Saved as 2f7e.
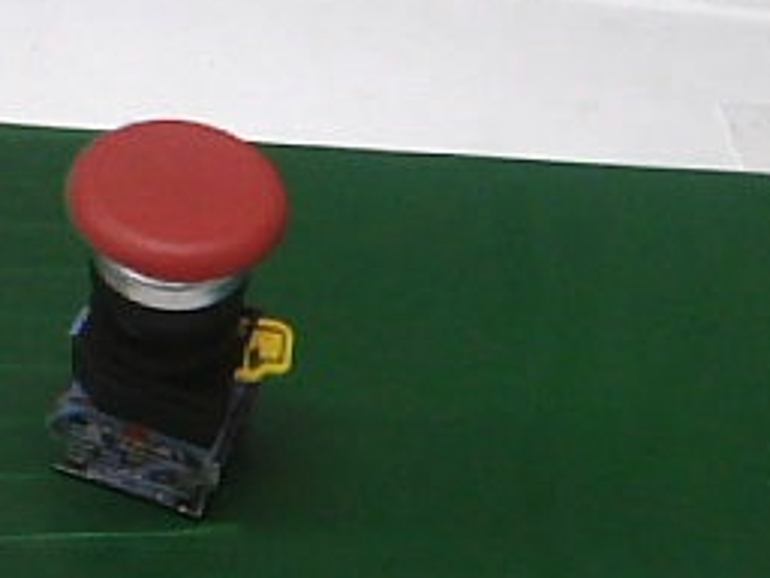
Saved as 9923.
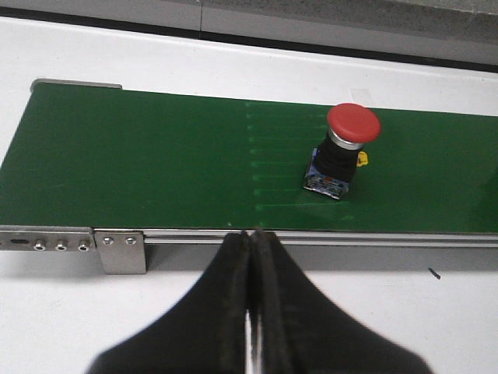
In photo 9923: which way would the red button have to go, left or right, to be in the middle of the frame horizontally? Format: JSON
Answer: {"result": "left"}
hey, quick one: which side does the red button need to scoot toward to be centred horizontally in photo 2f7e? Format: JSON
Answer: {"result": "right"}
